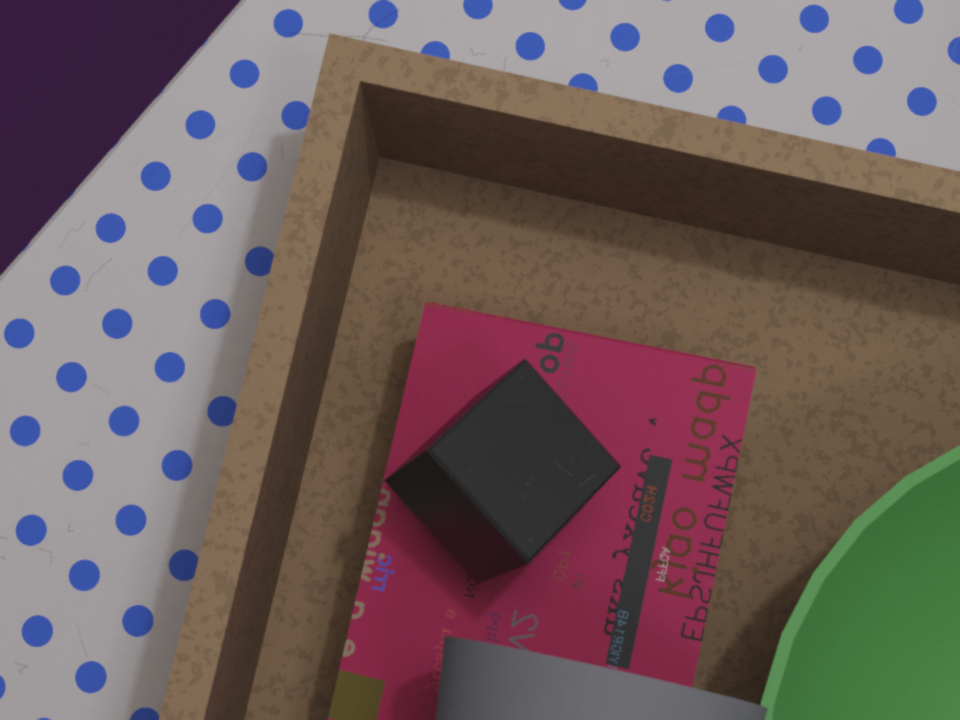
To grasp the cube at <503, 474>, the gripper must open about 0.048 metres.
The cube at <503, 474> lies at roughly 0.321 metres from the camera.
